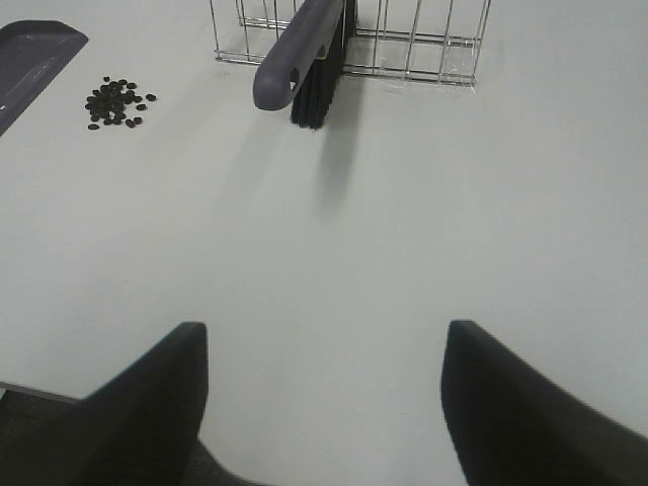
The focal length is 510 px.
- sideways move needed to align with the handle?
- 0.8 cm to the left
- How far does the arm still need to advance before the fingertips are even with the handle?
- 31.1 cm
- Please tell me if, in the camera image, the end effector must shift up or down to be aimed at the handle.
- Up
